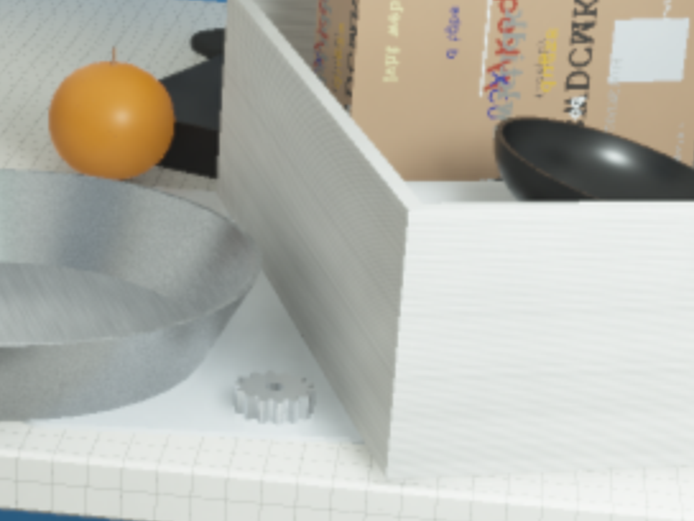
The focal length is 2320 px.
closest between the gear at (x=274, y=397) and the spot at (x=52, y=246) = The gear at (x=274, y=397).
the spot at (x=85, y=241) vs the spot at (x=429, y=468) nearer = The spot at (x=429, y=468).
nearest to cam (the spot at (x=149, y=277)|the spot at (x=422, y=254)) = The spot at (x=422, y=254).
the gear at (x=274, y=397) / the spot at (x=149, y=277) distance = 6.3 inches.
